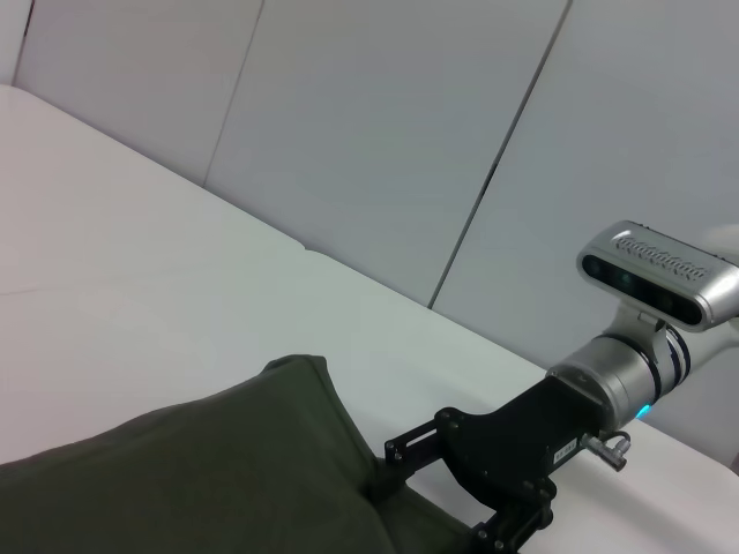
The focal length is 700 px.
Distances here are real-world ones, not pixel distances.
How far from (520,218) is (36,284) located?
52.0cm

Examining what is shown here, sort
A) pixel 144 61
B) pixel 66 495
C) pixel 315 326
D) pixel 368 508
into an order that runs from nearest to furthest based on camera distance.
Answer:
pixel 66 495 < pixel 368 508 < pixel 315 326 < pixel 144 61

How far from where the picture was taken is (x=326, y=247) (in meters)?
0.921

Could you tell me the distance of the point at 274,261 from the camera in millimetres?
815

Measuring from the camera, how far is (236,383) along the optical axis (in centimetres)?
51.8

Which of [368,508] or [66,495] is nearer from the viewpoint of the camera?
[66,495]

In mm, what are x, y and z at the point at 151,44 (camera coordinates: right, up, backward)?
(-288, 326, -974)

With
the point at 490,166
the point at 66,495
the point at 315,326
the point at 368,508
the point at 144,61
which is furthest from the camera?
the point at 144,61

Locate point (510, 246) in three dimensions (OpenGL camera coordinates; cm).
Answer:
(17.5, 4.1, -82.9)

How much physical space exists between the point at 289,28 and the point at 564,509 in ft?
2.148

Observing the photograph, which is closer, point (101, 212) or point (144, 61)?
point (101, 212)

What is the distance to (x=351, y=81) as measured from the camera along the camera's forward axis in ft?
2.857

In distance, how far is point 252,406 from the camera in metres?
0.432

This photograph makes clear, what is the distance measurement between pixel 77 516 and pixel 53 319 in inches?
8.51

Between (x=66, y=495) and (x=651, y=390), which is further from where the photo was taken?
(x=651, y=390)

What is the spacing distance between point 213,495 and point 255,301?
0.322m

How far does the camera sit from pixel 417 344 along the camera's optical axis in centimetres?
74.5

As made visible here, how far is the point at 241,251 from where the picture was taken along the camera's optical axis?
80.6cm

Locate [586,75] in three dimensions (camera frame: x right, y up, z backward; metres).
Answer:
(0.242, 0.223, -0.768)

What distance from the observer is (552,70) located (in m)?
0.780

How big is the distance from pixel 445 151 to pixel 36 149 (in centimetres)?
48.9

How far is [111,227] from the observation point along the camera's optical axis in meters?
0.713

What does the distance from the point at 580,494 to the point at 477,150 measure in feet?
1.362
